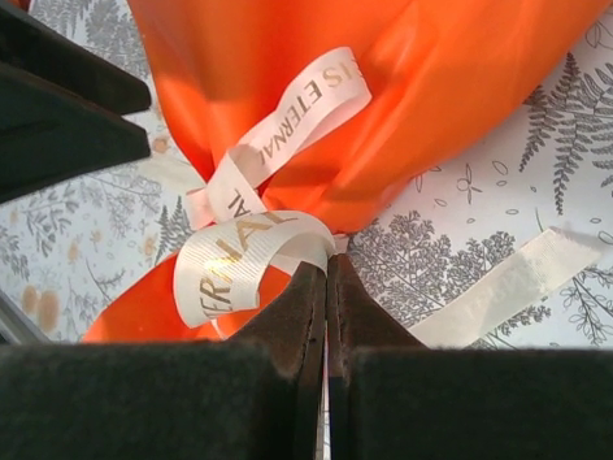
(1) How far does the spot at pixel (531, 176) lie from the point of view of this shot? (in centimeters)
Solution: around 24.1 centimeters
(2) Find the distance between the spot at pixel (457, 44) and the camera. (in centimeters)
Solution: around 20.6 centimeters
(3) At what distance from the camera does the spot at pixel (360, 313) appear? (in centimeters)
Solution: around 9.7 centimeters
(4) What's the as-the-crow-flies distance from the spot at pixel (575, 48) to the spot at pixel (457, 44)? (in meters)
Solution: around 0.071 meters
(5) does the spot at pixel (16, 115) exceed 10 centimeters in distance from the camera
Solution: yes
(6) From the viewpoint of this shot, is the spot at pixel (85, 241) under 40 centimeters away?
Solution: no
